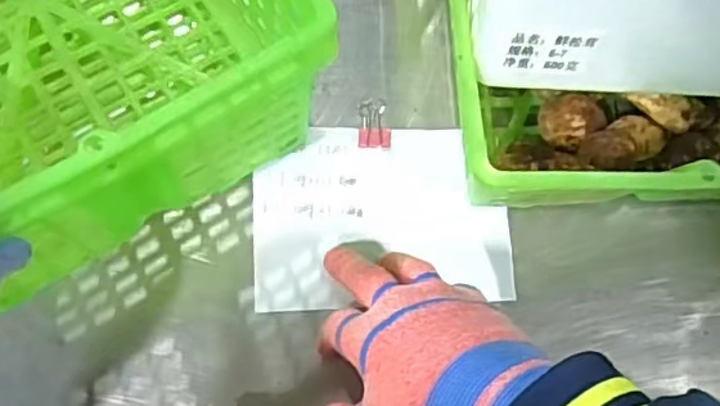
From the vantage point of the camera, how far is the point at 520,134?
1.426ft

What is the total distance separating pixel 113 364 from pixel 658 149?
1.069 feet

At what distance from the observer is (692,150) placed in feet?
1.325

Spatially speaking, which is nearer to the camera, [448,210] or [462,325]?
[462,325]

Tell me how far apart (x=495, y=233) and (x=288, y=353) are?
138 mm

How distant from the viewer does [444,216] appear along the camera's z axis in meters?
0.427

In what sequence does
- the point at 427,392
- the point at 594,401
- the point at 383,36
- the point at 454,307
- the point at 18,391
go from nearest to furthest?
1. the point at 594,401
2. the point at 427,392
3. the point at 454,307
4. the point at 18,391
5. the point at 383,36

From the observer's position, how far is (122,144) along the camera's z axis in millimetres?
271

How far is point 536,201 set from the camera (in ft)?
1.342

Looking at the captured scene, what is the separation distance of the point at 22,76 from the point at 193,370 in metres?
0.184

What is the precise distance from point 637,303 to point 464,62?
7.24 inches

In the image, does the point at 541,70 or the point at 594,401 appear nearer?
the point at 594,401

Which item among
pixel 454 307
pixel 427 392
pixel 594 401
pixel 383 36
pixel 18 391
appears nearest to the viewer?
pixel 594 401

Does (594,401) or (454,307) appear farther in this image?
(454,307)

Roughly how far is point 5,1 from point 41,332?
18.5 centimetres

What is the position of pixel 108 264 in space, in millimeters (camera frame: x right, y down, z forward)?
(-143, 35, 412)

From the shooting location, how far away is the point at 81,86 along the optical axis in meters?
0.388

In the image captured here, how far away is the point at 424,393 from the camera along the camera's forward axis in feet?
0.932

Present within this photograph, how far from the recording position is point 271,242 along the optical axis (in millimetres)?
414

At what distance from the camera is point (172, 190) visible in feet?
1.139

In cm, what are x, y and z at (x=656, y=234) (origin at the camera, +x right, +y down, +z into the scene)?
(17.6, 1.9, 43.0)

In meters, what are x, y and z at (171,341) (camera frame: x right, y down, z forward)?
(-0.105, 0.077, 0.402)

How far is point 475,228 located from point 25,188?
24.9 centimetres
